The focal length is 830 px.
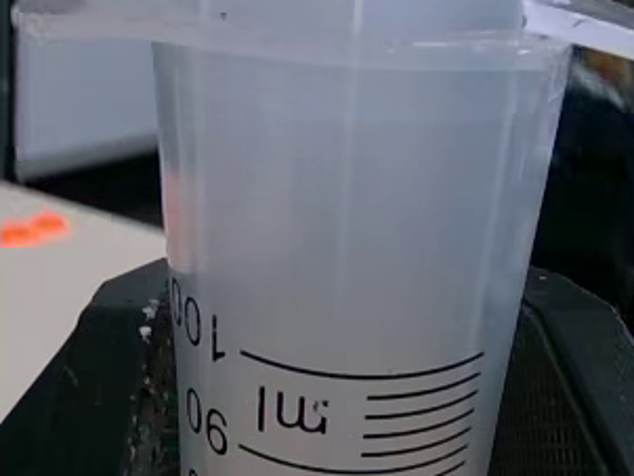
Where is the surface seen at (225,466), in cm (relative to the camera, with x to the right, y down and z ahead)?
(-0.9, 2.2, 7.8)

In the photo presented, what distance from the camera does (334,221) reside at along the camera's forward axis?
6.6 cm

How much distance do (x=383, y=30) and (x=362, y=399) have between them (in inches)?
1.21

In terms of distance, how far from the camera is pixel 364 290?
0.223 feet

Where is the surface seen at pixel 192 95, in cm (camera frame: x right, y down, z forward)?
(-1.0, -1.2, 6.8)

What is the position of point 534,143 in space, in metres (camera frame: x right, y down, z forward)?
(0.018, -0.008, 0.072)

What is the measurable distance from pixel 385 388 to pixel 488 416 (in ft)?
0.047

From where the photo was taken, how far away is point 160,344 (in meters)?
0.078

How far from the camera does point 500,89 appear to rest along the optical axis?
0.067m

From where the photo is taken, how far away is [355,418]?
0.237 ft

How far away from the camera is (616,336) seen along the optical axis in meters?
0.078

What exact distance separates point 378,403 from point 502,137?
0.025 meters

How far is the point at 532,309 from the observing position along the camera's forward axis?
0.080 metres

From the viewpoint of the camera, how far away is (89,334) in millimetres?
75

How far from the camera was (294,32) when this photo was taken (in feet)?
0.214

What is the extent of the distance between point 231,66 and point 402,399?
32 mm
